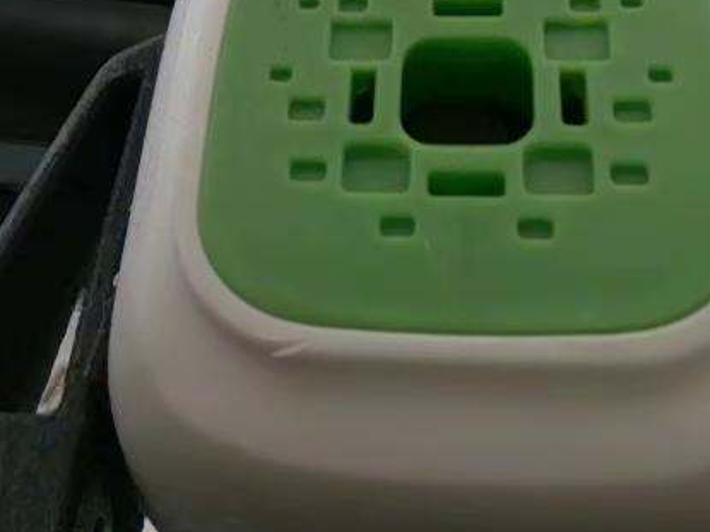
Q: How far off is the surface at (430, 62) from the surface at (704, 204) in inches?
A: About 0.9 inches.
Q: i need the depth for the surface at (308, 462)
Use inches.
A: About 3.0 inches.
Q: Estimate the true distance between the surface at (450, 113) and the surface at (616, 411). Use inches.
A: About 1.1 inches.
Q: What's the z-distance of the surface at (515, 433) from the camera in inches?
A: About 3.0 inches.
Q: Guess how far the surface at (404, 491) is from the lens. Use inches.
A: About 3.0 inches.
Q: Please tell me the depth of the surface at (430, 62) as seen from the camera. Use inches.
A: About 3.4 inches.
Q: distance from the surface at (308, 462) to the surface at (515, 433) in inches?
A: About 0.6 inches.
